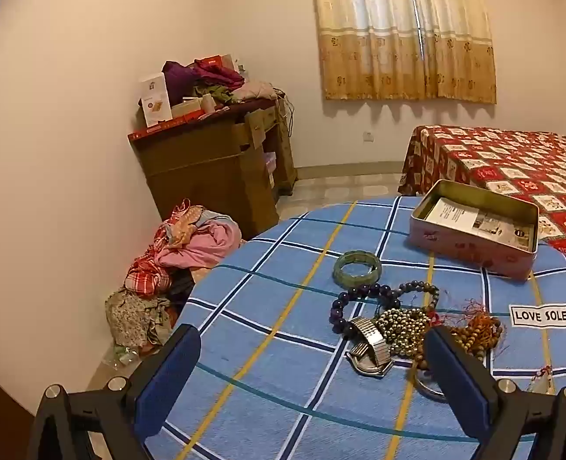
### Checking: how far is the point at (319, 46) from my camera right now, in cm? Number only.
175.5

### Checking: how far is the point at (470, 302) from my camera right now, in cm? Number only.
25.2

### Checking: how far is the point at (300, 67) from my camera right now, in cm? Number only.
189.2

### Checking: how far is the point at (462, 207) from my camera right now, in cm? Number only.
41.2

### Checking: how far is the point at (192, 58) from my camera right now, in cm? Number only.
165.0

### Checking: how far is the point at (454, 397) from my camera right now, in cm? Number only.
6.3

